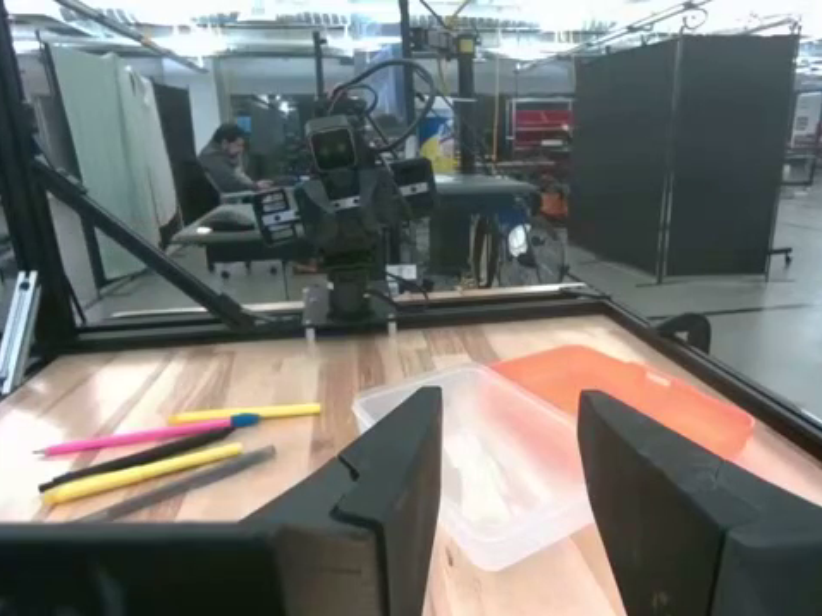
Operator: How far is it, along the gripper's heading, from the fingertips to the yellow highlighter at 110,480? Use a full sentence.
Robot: In the pointing direction, the distance still to close between the jaws and the yellow highlighter at 110,480 is 0.251 metres.
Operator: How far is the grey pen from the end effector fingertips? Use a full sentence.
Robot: The separation between the fingertips and the grey pen measures 0.396 metres.
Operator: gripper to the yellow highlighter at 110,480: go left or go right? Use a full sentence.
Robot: To center on the yellow highlighter at 110,480, the arm must translate left.
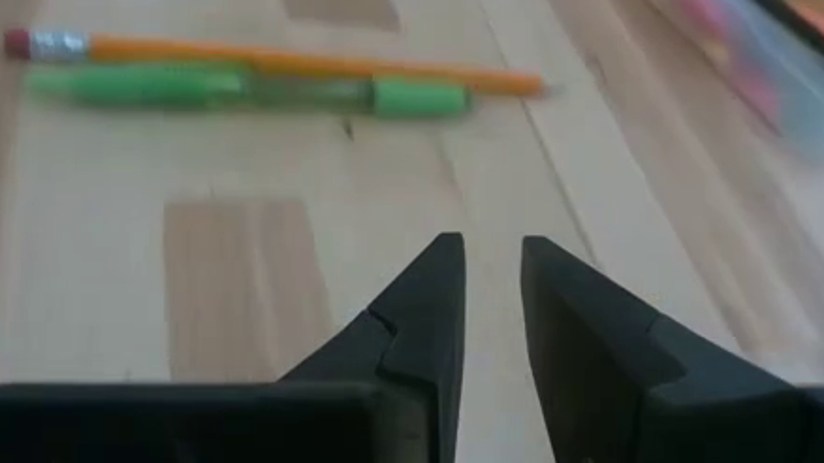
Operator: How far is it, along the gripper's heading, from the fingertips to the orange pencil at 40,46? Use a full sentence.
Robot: In the pointing direction, the distance still to close between the jaws and the orange pencil is 0.068 metres.
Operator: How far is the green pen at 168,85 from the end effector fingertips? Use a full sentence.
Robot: The separation between the fingertips and the green pen measures 0.111 metres.
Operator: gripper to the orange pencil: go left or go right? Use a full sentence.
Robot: To center on the orange pencil, the arm must translate left.
